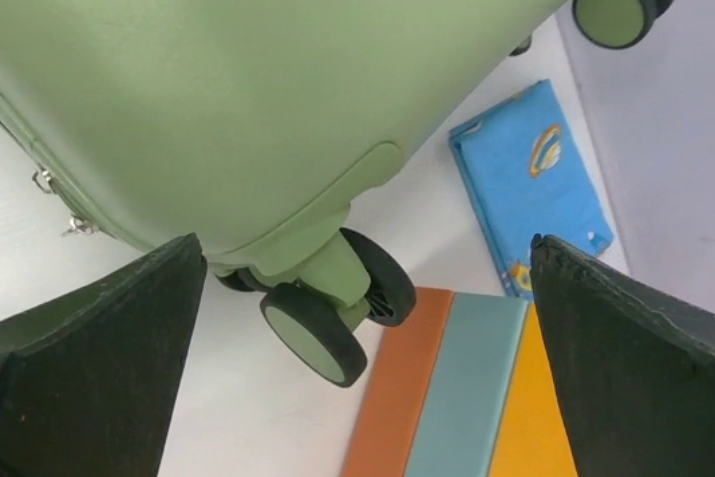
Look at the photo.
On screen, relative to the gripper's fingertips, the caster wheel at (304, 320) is lower.
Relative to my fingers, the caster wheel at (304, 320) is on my left.
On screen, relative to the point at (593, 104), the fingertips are lower.
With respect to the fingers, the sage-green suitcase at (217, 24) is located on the left.
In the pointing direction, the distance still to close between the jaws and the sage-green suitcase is 88 millimetres.
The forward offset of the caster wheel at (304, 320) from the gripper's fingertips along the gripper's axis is 23 millimetres.
